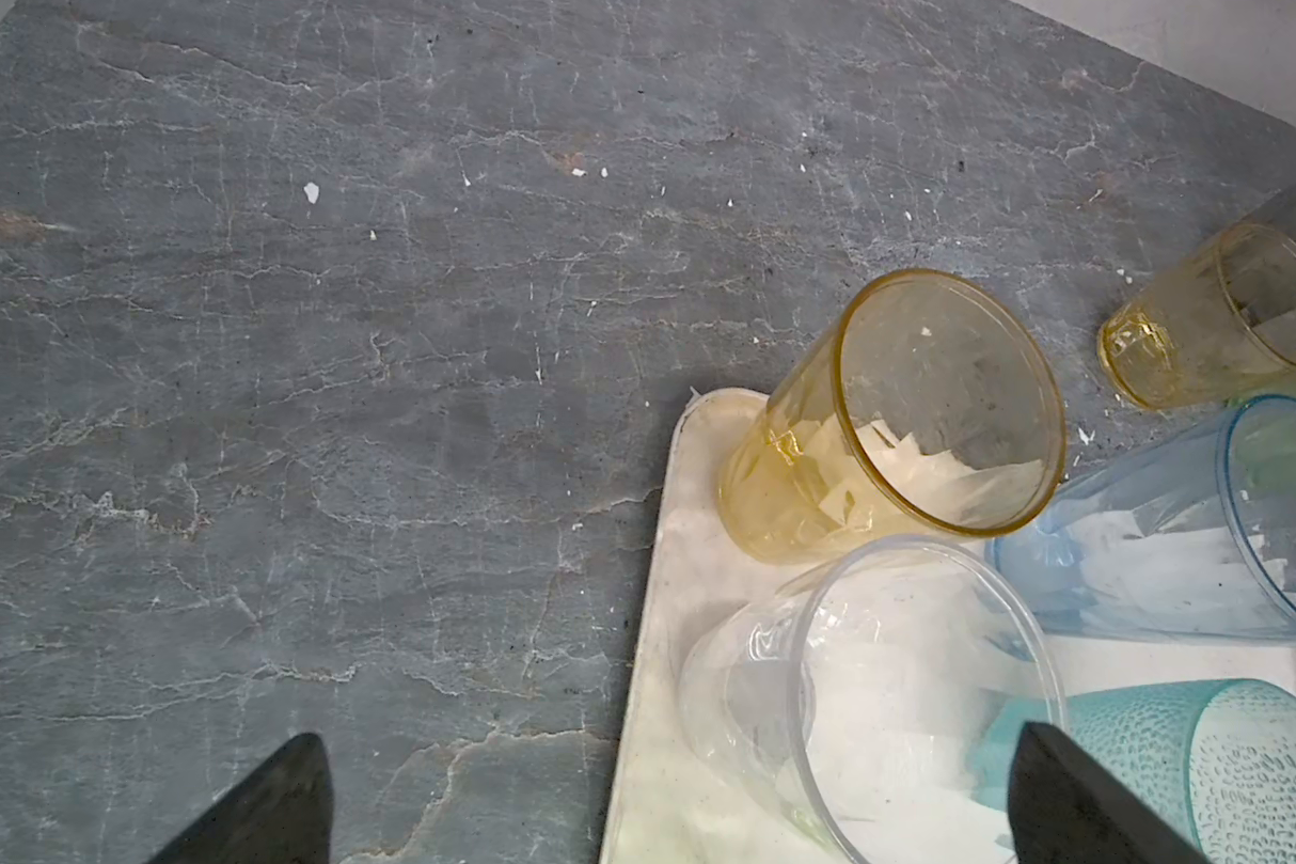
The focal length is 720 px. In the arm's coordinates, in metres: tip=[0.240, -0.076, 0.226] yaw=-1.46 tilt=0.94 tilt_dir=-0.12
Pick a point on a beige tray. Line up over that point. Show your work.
Beige tray: pixel (694, 849)
Where the gripper would land: (513, 751)
Offset right in the picture ~ 0.074 m
Offset up in the picture ~ -0.033 m
Picture right, in the arm's axes = (cos(yaw), sin(yaw)) = (cos(-1.46), sin(-1.46)) = (0.111, -0.994)
Picture up, in the arm's axes = (-sin(yaw), cos(yaw)) = (0.994, 0.111)
Move = offset right * picture right + offset up * picture up = 0.074 * (0.111, -0.994) + (-0.033) * (0.994, 0.111) = (-0.025, -0.077) m
Goal = tip + move = (0.240, -0.076) + (-0.025, -0.077) = (0.215, -0.153) m
Distance to move = sqrt((-0.025)**2 + (-0.077)**2) = 0.081 m
Lined up to begin with (within 0.02 m)? 0.081 >= 0.02, so no
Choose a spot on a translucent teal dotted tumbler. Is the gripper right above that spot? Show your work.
Translucent teal dotted tumbler: pixel (1221, 752)
Where the gripper would land: (513, 751)
Offset right in the picture ~ 0.219 m
Offset up in the picture ~ 0.000 m
Picture right, in the arm's axes = (cos(yaw), sin(yaw)) = (cos(-1.46), sin(-1.46)) = (0.111, -0.994)
Picture up, in the arm's axes = (-sin(yaw), cos(yaw)) = (0.994, 0.111)
Move = offset right * picture right + offset up * picture up = 0.219 * (0.111, -0.994) + 0.000 * (0.994, 0.111) = (0.024, -0.218) m
Goal = tip + move = (0.240, -0.076) + (0.024, -0.218) = (0.264, -0.294) m
Distance to move = sqrt(0.024**2 + (-0.218)**2) = 0.219 m
Lined up (within 0.02 m)? 0.219 >= 0.02, so no
